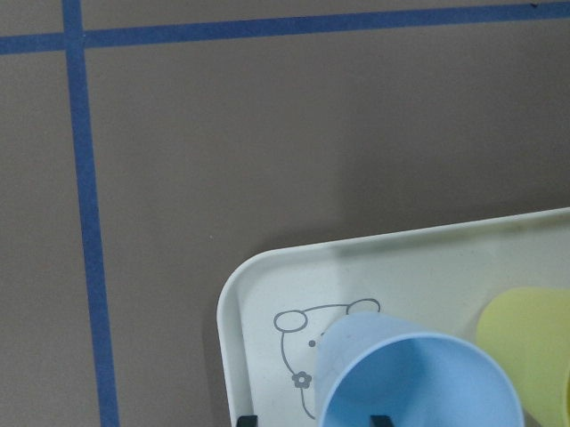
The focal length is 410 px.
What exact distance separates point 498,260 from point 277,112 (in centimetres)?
15.2

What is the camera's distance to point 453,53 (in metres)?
0.24

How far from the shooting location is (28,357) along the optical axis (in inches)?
8.67

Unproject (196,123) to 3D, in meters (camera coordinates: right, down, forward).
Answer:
(-0.049, -0.051, 0.229)

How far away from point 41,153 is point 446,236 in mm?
226

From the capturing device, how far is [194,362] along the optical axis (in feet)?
0.74

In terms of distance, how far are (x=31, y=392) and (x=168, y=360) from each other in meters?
0.07

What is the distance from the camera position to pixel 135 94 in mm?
227

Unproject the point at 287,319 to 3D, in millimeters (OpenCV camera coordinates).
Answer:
(1, 57, 229)

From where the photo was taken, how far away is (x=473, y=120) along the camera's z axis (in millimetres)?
241

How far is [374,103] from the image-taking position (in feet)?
0.78

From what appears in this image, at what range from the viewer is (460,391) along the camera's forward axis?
0.19 metres

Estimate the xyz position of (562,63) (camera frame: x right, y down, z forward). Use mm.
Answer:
(165, -91, 245)

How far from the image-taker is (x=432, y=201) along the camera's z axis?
0.24m

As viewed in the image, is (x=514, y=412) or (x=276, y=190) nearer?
(x=514, y=412)

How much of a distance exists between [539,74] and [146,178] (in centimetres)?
23.5

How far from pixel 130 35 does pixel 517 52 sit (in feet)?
0.73

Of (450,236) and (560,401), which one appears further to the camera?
(450,236)

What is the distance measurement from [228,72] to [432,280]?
0.16 meters

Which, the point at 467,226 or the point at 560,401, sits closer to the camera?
the point at 560,401

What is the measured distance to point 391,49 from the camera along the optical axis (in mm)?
238
